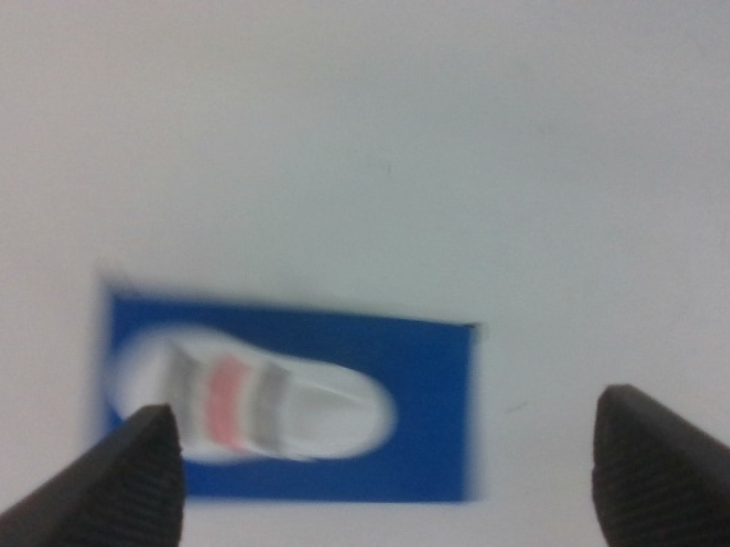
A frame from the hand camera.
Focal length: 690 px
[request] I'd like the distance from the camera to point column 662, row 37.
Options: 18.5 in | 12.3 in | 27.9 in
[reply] 18.5 in
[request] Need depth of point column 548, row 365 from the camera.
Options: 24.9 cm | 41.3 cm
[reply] 41.3 cm
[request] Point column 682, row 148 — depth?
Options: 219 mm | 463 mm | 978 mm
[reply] 463 mm
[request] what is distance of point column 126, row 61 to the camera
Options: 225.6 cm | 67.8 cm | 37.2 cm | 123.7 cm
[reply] 37.2 cm
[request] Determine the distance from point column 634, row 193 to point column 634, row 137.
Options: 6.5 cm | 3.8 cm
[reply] 3.8 cm
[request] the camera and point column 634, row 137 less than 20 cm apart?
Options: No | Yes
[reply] No
